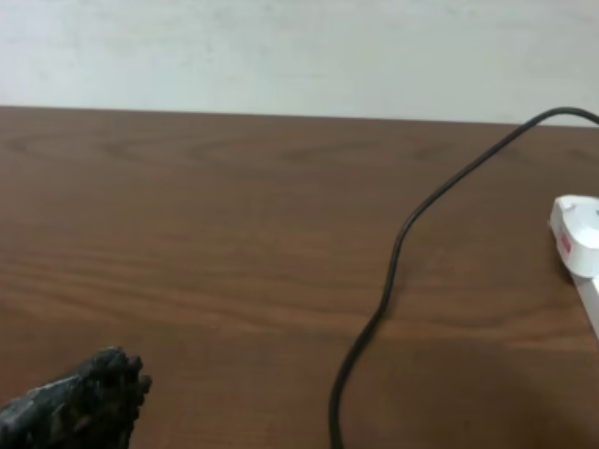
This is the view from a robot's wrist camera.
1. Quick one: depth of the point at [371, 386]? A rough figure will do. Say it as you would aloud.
Twenty-nine centimetres.
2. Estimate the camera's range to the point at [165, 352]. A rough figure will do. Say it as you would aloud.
Thirty-three centimetres.
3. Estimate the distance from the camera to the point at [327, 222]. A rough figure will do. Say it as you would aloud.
Forty-three centimetres.
